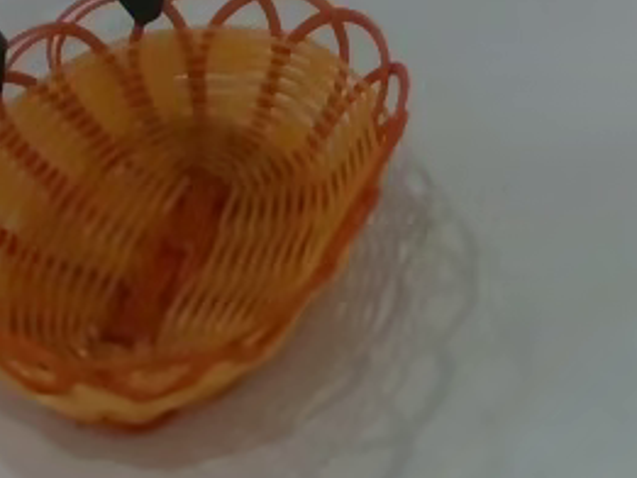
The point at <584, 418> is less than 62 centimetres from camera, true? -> Yep
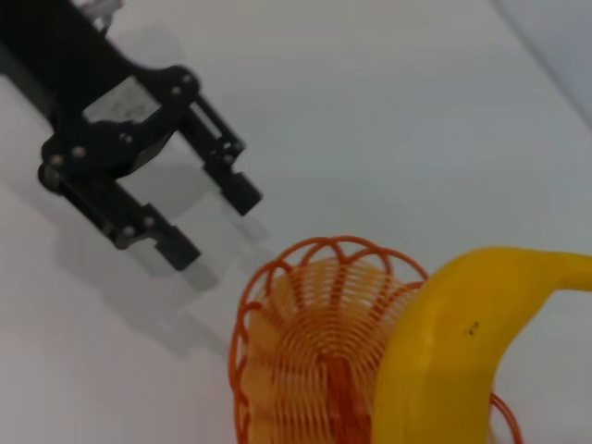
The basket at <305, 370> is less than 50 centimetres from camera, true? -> Yep
